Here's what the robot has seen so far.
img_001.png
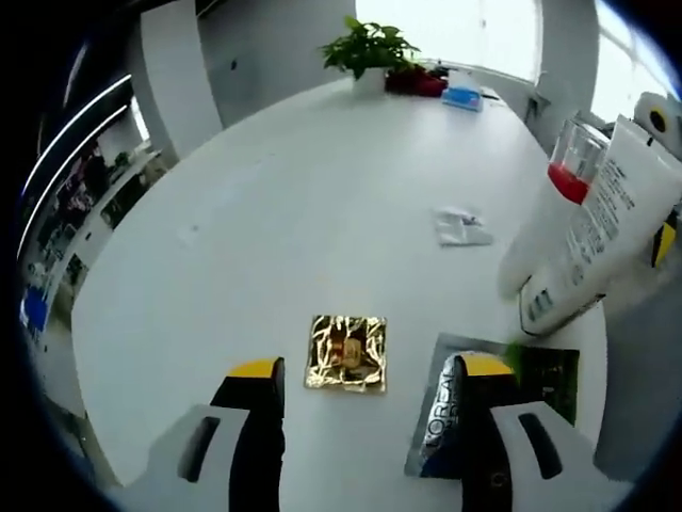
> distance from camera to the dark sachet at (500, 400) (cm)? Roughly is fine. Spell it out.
Six centimetres
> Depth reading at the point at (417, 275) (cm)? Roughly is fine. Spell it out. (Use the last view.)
Twenty-one centimetres
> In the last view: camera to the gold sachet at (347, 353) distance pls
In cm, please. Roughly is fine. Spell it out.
Seventeen centimetres
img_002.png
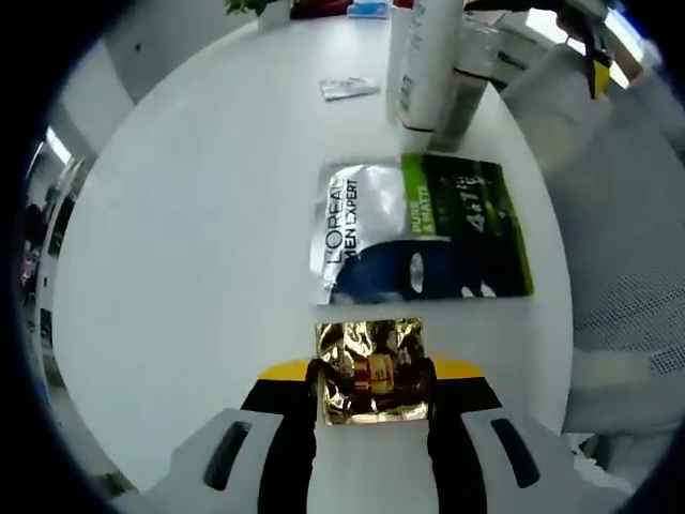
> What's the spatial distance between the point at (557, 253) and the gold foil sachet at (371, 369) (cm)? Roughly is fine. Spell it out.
Eighteen centimetres
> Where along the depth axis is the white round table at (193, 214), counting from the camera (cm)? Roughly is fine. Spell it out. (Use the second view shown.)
Sixteen centimetres
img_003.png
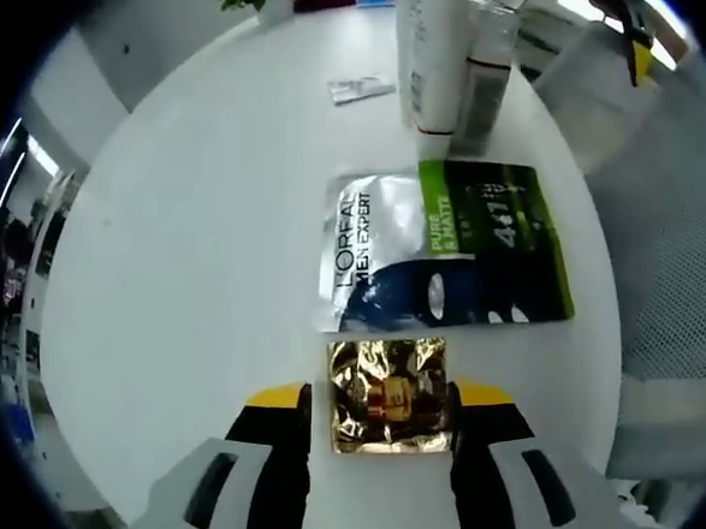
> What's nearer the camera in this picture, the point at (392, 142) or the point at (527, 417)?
The point at (527, 417)
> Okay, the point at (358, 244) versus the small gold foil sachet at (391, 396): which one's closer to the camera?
The small gold foil sachet at (391, 396)
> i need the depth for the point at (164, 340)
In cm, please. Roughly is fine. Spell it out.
Fifteen centimetres
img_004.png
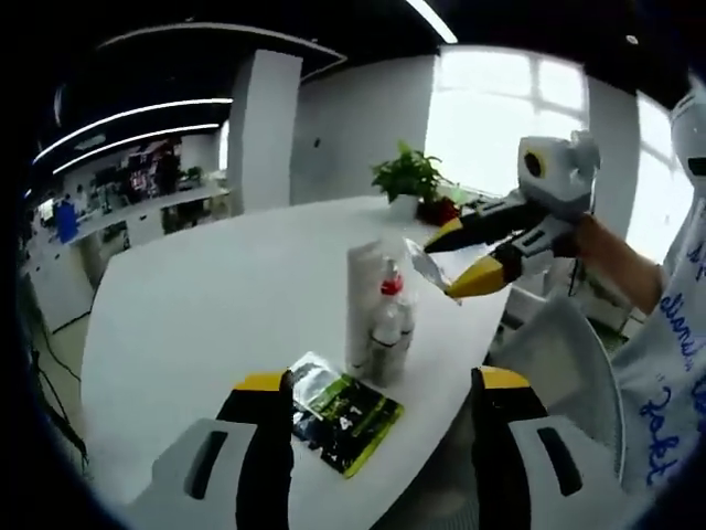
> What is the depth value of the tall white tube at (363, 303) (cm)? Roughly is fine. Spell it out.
Twenty-three centimetres
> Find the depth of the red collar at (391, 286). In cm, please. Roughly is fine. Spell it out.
Twenty-seven centimetres
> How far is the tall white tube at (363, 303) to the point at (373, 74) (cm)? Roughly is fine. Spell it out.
Three hundred fourteen centimetres
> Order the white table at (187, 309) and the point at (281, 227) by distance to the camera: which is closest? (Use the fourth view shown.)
The white table at (187, 309)
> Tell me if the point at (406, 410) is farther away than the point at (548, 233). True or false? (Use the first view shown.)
True
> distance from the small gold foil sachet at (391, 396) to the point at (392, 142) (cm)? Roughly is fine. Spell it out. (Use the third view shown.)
Eighteen centimetres
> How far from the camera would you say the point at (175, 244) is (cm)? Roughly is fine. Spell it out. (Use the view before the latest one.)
Nineteen centimetres
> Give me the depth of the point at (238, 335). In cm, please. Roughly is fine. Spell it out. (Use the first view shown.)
Eighteen centimetres
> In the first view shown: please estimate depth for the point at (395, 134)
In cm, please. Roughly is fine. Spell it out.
Forty-one centimetres
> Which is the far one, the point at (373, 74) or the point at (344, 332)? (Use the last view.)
The point at (373, 74)
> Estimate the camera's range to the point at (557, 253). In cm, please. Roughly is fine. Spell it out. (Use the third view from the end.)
Fourteen centimetres
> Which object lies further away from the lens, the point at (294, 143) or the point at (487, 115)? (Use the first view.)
The point at (487, 115)
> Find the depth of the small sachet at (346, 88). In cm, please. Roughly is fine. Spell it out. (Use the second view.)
Twenty-one centimetres
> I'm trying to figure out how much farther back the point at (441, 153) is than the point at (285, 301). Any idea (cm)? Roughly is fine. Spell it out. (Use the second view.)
Four centimetres
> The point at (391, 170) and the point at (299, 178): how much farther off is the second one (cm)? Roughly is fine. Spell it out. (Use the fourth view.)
Two hundred twenty-two centimetres
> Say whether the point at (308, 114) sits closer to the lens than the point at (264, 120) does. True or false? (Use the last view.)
False
